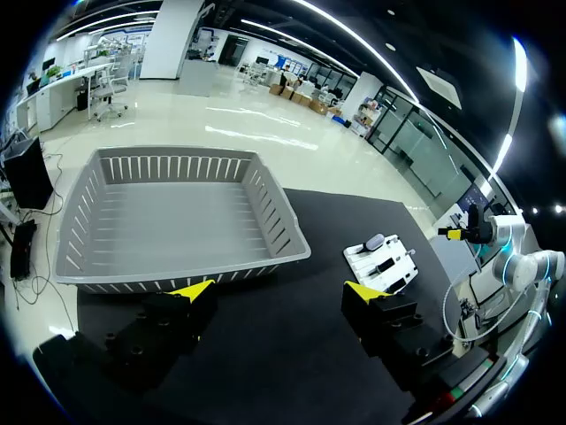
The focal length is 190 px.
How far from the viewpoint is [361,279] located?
1.162 ft

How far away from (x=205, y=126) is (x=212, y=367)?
258.0 centimetres

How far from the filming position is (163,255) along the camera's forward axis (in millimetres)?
229

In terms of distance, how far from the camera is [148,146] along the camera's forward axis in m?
0.246

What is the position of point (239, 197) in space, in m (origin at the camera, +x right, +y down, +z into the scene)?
(-0.095, -0.037, 0.375)

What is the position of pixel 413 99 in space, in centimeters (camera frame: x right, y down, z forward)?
(384.3, -348.3, 378.4)

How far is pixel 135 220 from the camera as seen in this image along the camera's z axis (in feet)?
0.775

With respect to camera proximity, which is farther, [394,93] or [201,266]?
[394,93]

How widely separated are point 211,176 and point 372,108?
6.108m

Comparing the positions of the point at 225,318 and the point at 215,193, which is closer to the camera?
the point at 225,318

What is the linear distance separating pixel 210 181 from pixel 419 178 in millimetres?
5442

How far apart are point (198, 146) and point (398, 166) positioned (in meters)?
5.668

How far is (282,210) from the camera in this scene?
0.300m

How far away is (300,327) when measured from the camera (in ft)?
0.794

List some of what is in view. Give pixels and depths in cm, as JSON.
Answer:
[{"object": "grey slatted plastic box", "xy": [167, 217], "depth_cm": 27.1}]

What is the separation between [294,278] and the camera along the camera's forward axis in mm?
300

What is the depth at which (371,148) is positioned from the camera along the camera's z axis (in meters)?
4.873

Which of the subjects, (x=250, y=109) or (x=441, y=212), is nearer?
(x=250, y=109)
